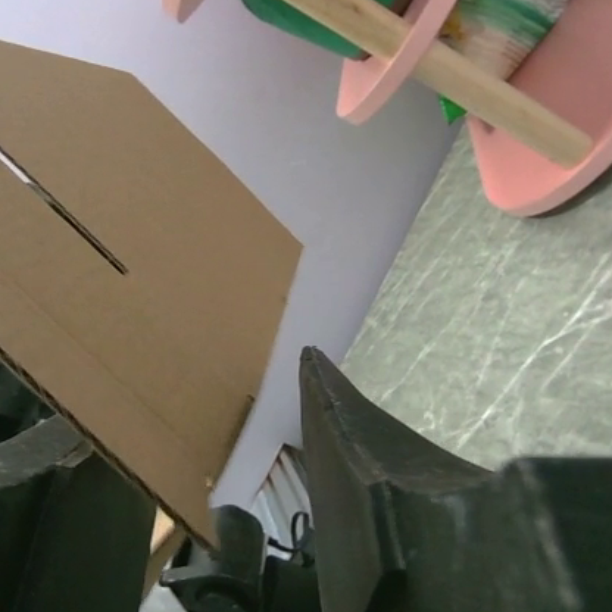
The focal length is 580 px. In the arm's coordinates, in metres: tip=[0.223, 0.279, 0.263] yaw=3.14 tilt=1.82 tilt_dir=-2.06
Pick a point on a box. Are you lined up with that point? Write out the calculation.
Box: at (13, 225)
Where the gripper would land, going straight down: right of the picture
Error right in the picture ≈ 0.014 m (measured in the arm's xy plane; from this camera angle, the point appears left of the landing spot)
Error up in the picture ≈ -0.020 m
Picture right, in the arm's axes = (cos(yaw), sin(yaw)) = (cos(3.14), sin(3.14)) = (-1.000, 0.002)
Picture up, in the arm's axes = (-sin(yaw), cos(yaw)) = (-0.002, -1.000)
Move = error right × picture right + error up × picture up = 0.014 × (-1.000, 0.002) + (-0.020) × (-0.002, -1.000) = (-0.014, 0.020) m
Target = tip + move = (0.223, 0.279) + (-0.014, 0.020) = (0.209, 0.299) m
Distance to move = √((-0.014)² + 0.020²) = 0.024 m
Lined up (within 0.02 m)? 0.024 ≥ 0.02, so no
